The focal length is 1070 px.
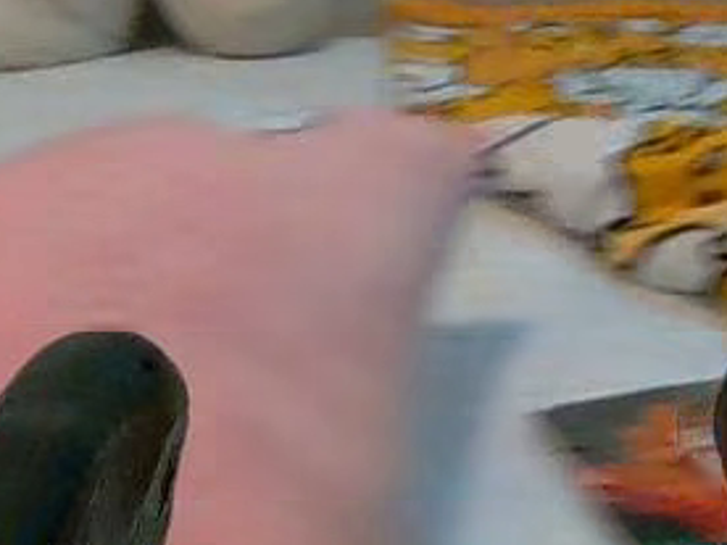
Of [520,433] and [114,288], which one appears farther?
[520,433]

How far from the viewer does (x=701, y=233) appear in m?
0.605

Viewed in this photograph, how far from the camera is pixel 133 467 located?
8.8cm

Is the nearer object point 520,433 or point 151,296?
point 151,296

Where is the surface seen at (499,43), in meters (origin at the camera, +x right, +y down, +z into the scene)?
(0.153, -0.261, 1.238)

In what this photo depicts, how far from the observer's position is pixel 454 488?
433 millimetres

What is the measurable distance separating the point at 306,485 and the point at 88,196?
14.7cm

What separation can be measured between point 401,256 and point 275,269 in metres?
0.069

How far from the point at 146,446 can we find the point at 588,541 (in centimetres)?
33.1

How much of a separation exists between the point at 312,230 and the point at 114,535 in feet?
1.006

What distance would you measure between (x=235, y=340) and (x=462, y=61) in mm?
900

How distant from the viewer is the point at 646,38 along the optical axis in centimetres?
125.1

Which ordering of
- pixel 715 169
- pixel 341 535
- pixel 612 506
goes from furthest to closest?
pixel 715 169, pixel 612 506, pixel 341 535

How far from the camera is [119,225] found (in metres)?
0.347

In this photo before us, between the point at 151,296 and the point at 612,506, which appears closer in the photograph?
the point at 151,296

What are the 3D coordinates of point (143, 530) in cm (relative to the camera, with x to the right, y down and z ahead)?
(-1.9, 2.2, 9.3)

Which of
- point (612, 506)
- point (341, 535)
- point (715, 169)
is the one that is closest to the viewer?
point (341, 535)

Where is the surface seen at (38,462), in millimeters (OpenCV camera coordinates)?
(-23, 13, 75)

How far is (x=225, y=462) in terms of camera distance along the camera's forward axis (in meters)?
0.256

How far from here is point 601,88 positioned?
1038mm

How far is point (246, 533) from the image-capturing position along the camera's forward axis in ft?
0.785

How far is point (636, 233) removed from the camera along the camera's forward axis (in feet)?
2.113

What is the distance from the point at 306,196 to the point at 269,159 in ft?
0.088
